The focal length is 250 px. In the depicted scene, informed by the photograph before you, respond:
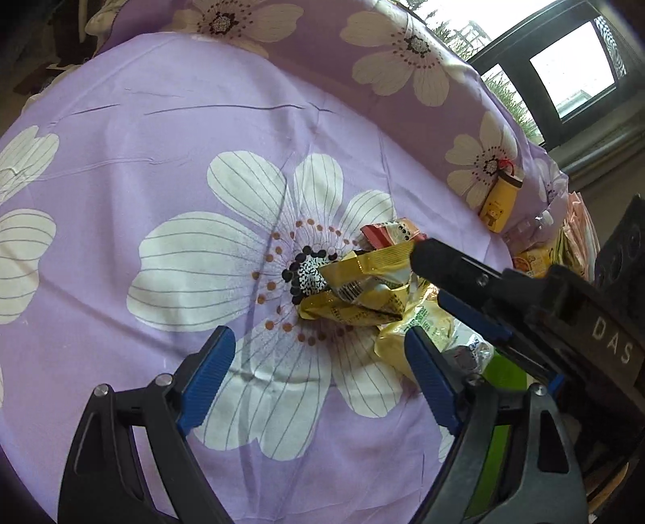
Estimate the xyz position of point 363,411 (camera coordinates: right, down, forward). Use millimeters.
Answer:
(29, 109, 157)

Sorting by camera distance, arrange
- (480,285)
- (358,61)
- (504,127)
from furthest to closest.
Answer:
(504,127)
(358,61)
(480,285)

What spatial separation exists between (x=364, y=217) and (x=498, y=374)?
248 millimetres

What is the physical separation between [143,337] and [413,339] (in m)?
0.138

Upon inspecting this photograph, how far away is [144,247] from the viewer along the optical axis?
0.387 feet

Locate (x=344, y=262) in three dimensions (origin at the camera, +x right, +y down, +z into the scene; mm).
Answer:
(13, -1, 151)

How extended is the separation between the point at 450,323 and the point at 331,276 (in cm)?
12.4

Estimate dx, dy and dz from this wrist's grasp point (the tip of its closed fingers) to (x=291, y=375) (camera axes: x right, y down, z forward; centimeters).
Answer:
(-2.0, 3.5, 1.2)

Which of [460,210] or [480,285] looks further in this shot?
[460,210]

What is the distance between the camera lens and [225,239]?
0.495 feet

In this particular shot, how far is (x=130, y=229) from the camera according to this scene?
0.376 ft

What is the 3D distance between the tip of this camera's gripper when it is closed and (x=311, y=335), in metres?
0.034

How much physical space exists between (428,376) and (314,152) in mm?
217

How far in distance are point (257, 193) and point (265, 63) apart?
22.1 centimetres

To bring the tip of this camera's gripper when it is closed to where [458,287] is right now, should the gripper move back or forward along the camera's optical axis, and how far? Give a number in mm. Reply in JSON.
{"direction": "back", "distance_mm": 41}

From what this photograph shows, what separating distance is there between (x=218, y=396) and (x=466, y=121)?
1.759 feet

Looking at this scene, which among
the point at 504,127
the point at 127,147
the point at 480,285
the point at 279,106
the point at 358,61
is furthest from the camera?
the point at 504,127

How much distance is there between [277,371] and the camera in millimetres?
139

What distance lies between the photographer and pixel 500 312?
0.241 ft

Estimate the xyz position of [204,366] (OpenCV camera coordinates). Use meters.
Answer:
(-0.045, 0.039, 0.079)

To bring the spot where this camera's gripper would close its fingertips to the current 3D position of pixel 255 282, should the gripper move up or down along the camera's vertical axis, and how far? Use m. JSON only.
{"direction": "up", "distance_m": 0.023}

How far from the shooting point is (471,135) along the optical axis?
0.375 metres

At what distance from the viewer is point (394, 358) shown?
0.176 metres

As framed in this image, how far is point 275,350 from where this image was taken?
144mm

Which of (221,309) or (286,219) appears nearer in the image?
(221,309)

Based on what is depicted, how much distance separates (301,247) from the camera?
181 mm

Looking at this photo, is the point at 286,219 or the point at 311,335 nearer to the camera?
the point at 311,335
